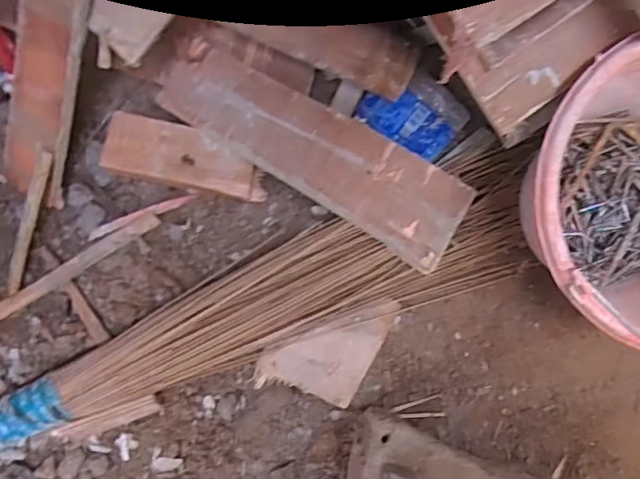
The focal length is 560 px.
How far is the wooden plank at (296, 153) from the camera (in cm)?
52.9
